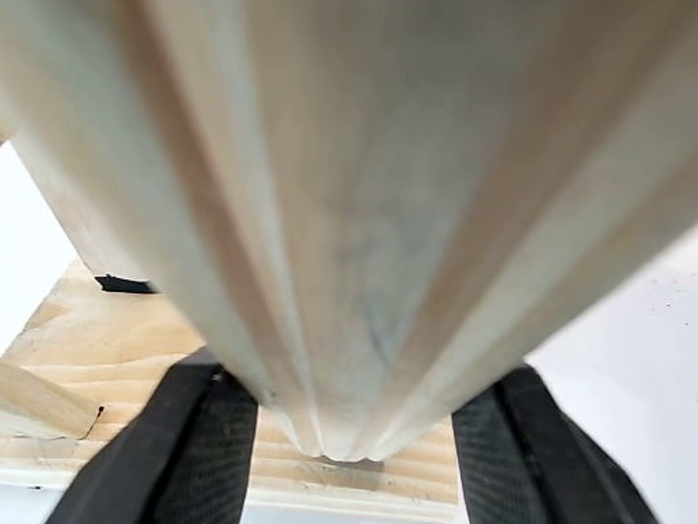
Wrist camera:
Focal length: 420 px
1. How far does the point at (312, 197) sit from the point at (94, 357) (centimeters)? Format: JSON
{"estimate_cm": 19.9}
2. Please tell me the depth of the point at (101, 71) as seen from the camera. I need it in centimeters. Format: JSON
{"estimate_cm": 3.8}
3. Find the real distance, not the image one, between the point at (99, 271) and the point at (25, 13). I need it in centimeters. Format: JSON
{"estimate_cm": 21.4}
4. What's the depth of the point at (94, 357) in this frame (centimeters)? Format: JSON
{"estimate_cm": 19.5}
